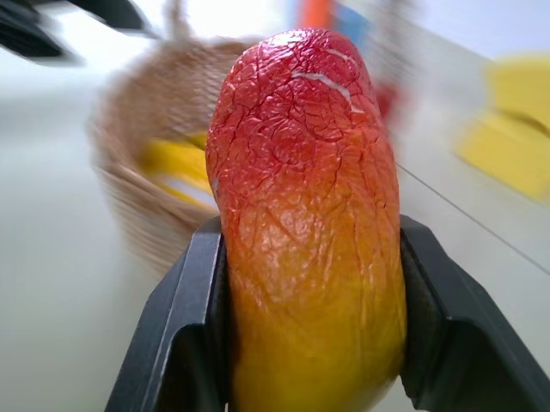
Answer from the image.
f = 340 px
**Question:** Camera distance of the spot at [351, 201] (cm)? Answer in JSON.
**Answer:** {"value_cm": 6.3}

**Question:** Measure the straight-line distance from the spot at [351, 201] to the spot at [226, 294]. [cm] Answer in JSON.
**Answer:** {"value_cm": 3.0}

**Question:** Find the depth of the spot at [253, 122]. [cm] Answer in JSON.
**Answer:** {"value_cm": 7.5}

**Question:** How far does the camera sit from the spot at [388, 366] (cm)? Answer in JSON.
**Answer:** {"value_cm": 6.2}

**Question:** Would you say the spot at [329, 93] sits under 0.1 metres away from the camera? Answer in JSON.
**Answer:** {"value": true}

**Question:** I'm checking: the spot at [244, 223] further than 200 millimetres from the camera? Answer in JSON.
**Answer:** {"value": false}

